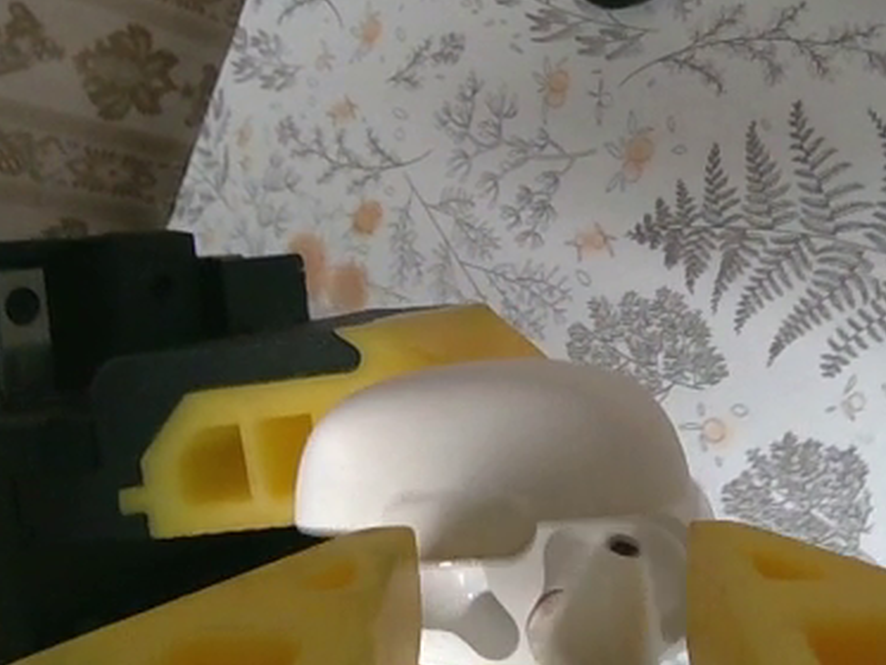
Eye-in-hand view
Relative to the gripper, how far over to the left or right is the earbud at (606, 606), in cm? right by 0.5 cm
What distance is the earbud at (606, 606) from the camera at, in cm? 9.1 cm
